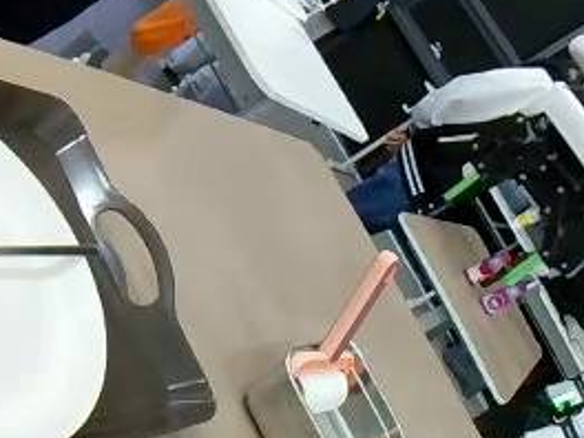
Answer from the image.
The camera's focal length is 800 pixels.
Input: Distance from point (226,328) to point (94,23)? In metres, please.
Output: 2.5
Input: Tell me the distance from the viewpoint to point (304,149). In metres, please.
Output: 1.2
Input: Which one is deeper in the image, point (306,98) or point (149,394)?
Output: point (306,98)
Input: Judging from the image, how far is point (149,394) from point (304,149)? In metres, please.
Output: 0.7
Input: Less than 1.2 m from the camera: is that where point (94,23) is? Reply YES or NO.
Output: NO
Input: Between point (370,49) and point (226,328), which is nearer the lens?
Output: point (226,328)
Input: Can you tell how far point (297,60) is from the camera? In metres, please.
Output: 1.6
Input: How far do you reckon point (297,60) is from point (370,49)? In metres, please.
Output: 3.1
